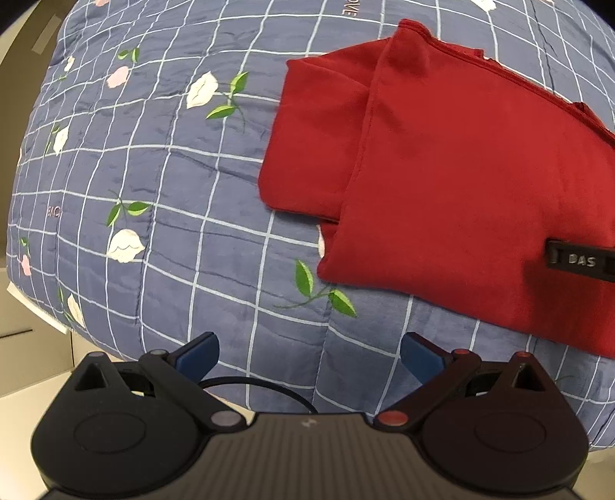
For the log: distance between the spot at [434, 182] and the spot at [428, 87]?
(1) 5.7 centimeters
(2) 9.4 centimeters
(3) 3.5 centimeters
(4) 2.1 centimeters
Answer: 2
Which is closer to the camera if you compare the spot at [388, 466] and the spot at [105, 125]?
(1) the spot at [105, 125]
(2) the spot at [388, 466]
Answer: 2
Which one is deeper in the image, the spot at [439, 235] or the spot at [217, 367]?
(1) the spot at [439, 235]
(2) the spot at [217, 367]
Answer: 2
Which sits closer to the camera, the spot at [249, 203] or the spot at [434, 182], in this frame?
(1) the spot at [249, 203]
(2) the spot at [434, 182]
Answer: 2
